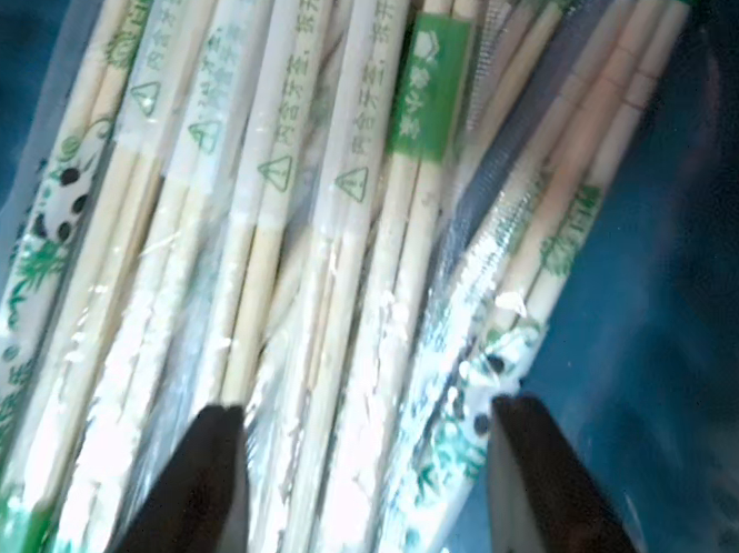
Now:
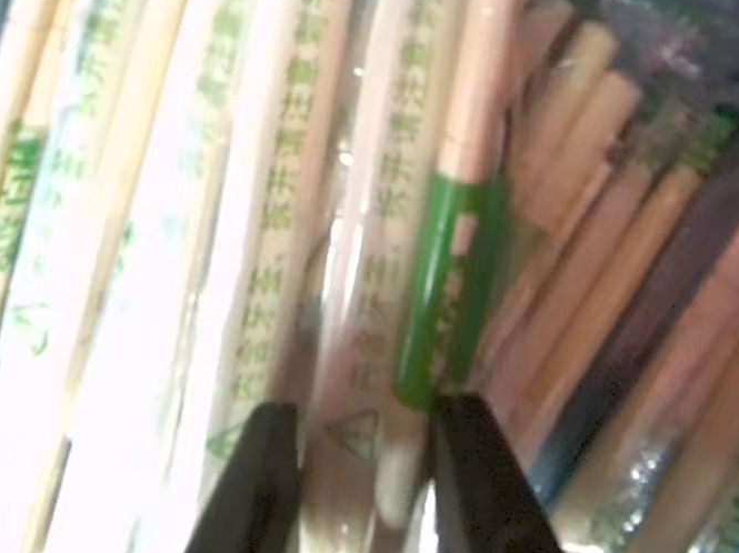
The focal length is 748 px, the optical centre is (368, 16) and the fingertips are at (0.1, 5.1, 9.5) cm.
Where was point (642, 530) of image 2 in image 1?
[525, 232]
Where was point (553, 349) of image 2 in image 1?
[476, 125]
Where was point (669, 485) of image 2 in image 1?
[542, 202]
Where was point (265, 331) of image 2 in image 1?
[297, 99]
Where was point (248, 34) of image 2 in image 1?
out of view
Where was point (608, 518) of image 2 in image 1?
[506, 228]
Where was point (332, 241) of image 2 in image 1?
[341, 53]
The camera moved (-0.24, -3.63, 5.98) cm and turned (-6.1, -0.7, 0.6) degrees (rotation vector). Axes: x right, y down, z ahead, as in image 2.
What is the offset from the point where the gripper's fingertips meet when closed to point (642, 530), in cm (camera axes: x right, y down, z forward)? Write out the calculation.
Match in image 1: (525, 232)
Lens distortion: small
With the camera's turn undone = (525, 232) rotated by (6.1, 0.7, -0.6) degrees = (532, 147)
Disparity in y = 147 - 530 = -383 px
Pixels from centre = 147 - 16 = 131 px
Depth = (focal length * move down - pixels from centre * move ahead) / disparity = (748 * (-3.63) - 131 * 5.98) / (-383) = (-2715.24 - 783.38) / (-383) = -3498.62 / (-383) = 9.1 cm
Right of the camera ~ 3.4 cm
Down from the camera ~ 5.9 cm
From the fingertips = (right, down, depth) - fingertips = (3.4, 5.9, 9.1) - (0.1, 5.1, 9.5) = (3.3, 0.8, -0.4) cm
If I closed now, would that point be between the fingertips? maybe
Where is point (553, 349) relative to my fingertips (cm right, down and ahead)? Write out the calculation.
Match in image 1: (476, 125)
Lens distortion: small
With the camera's turn undone = (476, 125) rotated by (6.1, 0.7, -0.6) degrees = (485, 44)
Disparity in y = 44 - 349 = -305 px
Pixels from centre = 44 - 16 = 28 px
Depth = (focal length * move down - pixels from centre * move ahead) / disparity = (748 * (-3.63) - 28 * 5.98) / (-305) = (-2715.24 - 167.44) / (-305) = -2882.68 / (-305) = 9.5 cm
Right of the camera ~ 2.3 cm
Down from the camera ~ 3.9 cm
From the fingertips = (right, down, depth) - fingertips = (2.3, 3.9, 9.5) - (0.1, 5.1, 9.5) = (2.2, -1.2, 0.0) cm
If I closed now, would that point be between the fingertips? maybe
